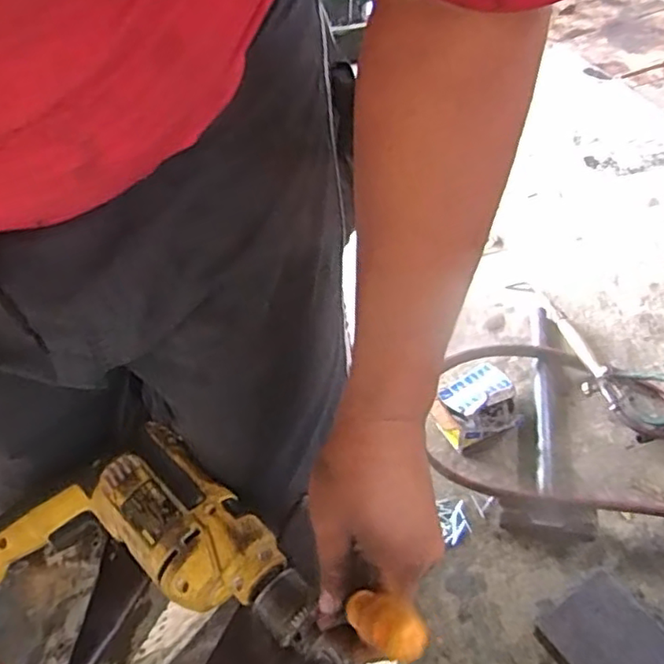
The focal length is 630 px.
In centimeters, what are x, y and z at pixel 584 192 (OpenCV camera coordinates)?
(62.3, -34.4, 150.9)

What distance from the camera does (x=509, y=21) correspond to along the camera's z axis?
0.915 ft

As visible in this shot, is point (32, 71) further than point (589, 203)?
No

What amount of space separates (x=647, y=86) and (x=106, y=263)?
5.977ft

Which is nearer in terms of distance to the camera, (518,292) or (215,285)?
(215,285)

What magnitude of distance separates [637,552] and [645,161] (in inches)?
39.62

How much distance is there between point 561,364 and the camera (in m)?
1.174

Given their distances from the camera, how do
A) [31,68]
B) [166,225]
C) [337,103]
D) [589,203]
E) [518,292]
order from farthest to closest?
[589,203], [518,292], [337,103], [166,225], [31,68]

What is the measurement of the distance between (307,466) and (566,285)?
970 mm

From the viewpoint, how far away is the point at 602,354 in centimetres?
118.6

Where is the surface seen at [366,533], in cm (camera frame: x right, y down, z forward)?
(2.0, 11.5, 35.9)

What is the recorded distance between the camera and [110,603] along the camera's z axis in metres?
0.529

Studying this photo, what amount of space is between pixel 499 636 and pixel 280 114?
2.673 feet

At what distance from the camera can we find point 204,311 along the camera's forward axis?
1.382 feet

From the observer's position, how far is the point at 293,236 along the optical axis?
0.419 meters

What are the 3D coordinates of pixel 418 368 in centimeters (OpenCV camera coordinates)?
(5.0, 2.1, 35.8)

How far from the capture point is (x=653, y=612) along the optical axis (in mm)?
886

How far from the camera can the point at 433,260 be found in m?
0.332

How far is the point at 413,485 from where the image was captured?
0.371 m

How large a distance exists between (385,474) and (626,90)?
1764mm

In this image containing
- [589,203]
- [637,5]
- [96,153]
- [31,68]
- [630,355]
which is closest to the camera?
[31,68]

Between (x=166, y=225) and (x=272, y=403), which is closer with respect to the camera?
(x=166, y=225)

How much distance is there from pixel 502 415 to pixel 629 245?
0.577 meters
